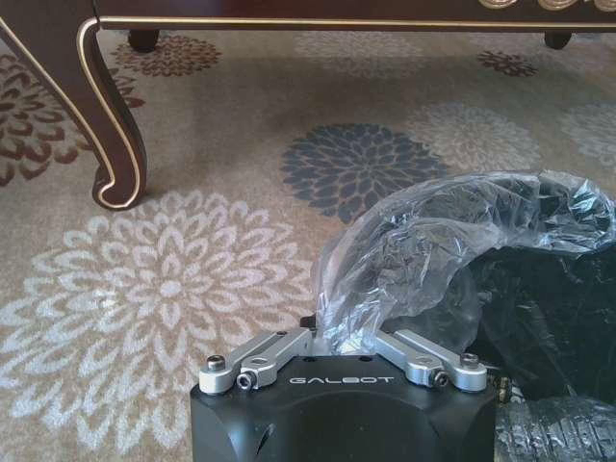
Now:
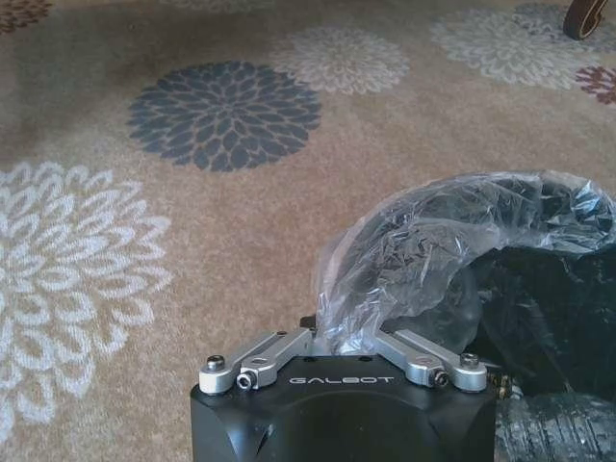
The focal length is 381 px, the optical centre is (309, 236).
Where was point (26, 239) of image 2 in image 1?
[197, 259]
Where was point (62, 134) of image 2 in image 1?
[227, 169]
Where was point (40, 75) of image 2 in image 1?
[211, 114]
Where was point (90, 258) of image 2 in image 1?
[249, 288]
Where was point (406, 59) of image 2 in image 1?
[536, 146]
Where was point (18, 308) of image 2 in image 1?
[191, 321]
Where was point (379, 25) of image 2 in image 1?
[509, 108]
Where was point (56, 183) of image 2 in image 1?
[222, 213]
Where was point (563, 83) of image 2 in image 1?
out of view
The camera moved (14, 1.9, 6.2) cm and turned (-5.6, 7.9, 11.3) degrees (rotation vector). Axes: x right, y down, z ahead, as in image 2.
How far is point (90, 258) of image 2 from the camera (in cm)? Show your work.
Match in image 1: (249, 288)
Lens distortion: small
Without the rotation = (249, 288) rotated by (5.6, -7.9, -11.3) degrees = (203, 268)
Shift in x = 203 - 90 = 113 px
Pixels from centre = 203 - 309 = -106 px
Depth = (focal length * move right - pixels from centre * move ahead) / shift = (381 * 14 - (-106) * 6.2) / 113 = (5334 - (-657.2)) / 113 = 5991.2 / 113 = 53.0 cm
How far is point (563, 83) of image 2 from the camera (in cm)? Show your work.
Match in image 1: out of view, so can't triangulate
Depth by eye ≈ 91.6 cm
